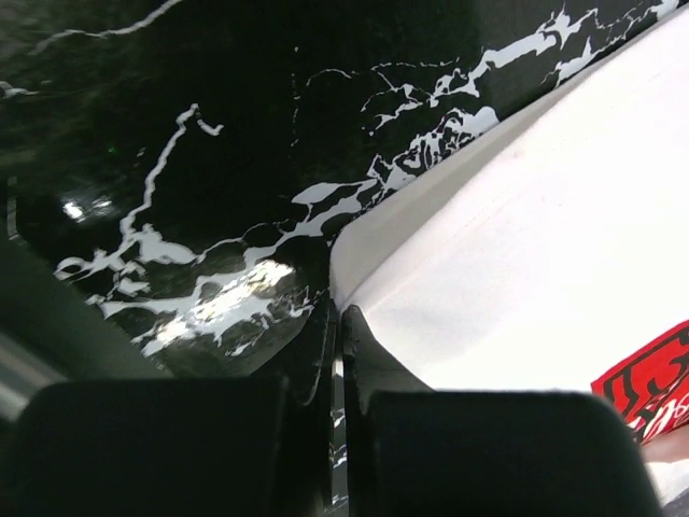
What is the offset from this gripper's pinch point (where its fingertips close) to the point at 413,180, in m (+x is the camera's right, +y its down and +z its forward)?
(0.027, -0.050, 0.005)

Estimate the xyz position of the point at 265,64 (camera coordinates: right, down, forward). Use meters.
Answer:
(-0.023, -0.056, 0.117)

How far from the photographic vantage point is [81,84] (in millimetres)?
105

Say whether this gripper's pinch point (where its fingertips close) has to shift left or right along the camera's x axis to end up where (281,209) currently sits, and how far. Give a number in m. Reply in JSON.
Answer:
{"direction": "left", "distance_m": 0.020}

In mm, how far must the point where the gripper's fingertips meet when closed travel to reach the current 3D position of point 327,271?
22

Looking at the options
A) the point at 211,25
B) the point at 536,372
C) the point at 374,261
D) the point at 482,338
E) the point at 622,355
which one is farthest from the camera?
the point at 622,355

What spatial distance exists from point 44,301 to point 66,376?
0.139ft

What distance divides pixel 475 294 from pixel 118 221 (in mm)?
146

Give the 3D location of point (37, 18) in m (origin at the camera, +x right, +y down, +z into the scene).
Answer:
(-0.071, -0.056, 0.096)

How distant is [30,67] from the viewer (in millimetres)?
100

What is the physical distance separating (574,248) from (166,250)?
18.0 cm

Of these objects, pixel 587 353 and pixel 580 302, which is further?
pixel 587 353

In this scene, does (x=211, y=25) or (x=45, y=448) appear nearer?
(x=45, y=448)

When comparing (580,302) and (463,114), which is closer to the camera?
(463,114)

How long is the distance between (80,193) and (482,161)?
13.3 centimetres

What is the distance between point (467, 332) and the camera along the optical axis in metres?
0.205

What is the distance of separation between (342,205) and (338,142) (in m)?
0.023

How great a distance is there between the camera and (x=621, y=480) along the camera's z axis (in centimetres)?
3.0

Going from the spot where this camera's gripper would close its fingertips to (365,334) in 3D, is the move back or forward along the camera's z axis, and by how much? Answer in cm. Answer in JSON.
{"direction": "back", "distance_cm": 3.7}

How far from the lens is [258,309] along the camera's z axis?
16.1 centimetres

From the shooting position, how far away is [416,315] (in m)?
0.184

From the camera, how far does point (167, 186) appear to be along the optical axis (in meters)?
0.126

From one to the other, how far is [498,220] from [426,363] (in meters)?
0.078

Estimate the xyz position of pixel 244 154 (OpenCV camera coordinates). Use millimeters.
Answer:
(-31, -33, 129)

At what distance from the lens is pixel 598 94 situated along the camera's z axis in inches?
6.19

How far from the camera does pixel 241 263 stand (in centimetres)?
14.8

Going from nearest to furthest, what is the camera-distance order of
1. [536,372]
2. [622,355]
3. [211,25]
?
[211,25] < [536,372] < [622,355]
